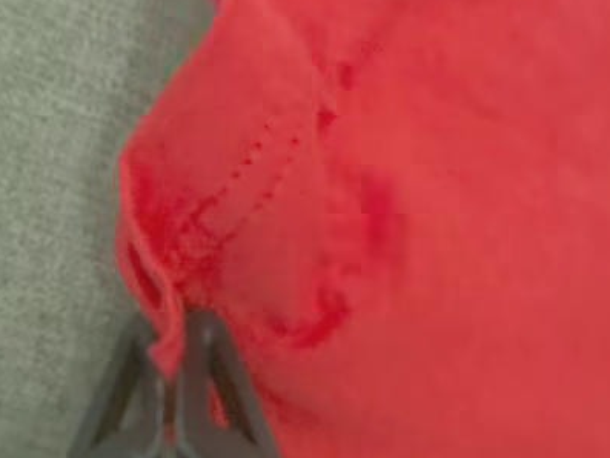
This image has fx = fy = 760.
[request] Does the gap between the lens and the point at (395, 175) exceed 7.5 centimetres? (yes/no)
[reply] yes
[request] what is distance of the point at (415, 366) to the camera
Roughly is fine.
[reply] roughly 11 centimetres
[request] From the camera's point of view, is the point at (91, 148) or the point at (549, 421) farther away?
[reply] the point at (549, 421)
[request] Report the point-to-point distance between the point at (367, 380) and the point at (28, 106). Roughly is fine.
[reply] roughly 6 centimetres
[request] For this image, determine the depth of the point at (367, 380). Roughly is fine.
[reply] roughly 11 centimetres
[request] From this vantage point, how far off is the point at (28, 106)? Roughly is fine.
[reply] roughly 9 centimetres
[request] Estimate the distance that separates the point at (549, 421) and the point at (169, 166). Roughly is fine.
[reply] roughly 7 centimetres
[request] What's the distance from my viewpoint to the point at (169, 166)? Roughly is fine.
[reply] roughly 10 centimetres
